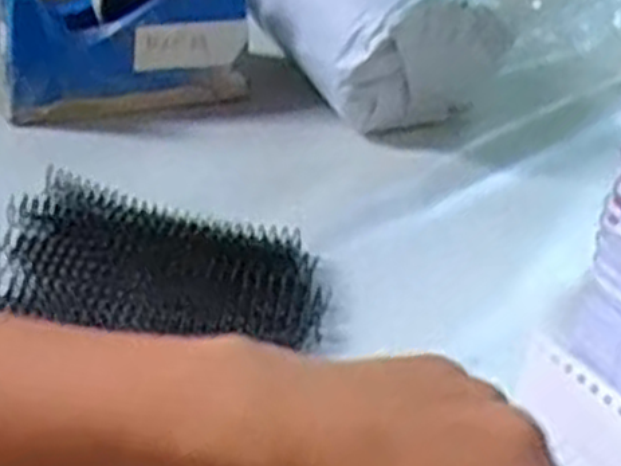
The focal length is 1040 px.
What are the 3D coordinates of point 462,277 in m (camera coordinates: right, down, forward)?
(0.083, 0.024, 0.603)

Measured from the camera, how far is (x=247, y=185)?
610mm

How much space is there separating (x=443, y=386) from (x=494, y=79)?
1.369 ft

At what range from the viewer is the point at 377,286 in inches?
22.46

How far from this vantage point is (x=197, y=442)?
0.28m

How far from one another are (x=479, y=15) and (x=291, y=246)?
195mm

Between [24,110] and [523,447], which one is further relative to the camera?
[24,110]

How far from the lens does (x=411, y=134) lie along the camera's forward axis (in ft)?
2.19

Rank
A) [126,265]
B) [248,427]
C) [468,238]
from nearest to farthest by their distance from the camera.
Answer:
1. [248,427]
2. [126,265]
3. [468,238]

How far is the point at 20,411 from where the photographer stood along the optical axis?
284mm

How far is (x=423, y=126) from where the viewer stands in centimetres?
67.3

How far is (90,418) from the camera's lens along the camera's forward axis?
286 millimetres

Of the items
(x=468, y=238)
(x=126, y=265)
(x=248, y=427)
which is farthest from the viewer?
(x=468, y=238)

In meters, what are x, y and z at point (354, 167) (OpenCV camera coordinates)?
(0.026, -0.040, 0.637)

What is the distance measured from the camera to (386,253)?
0.58 meters

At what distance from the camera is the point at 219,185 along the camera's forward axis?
24.01 inches

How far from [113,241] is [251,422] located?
28.2 cm

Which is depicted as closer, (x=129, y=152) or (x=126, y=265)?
(x=126, y=265)

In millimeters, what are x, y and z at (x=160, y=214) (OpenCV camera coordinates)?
(-83, -10, 569)

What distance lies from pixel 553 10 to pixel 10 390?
1.939ft

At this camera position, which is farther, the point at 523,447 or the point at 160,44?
the point at 160,44

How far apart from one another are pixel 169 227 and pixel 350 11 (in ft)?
0.59

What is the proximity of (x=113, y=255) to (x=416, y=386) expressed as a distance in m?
0.26
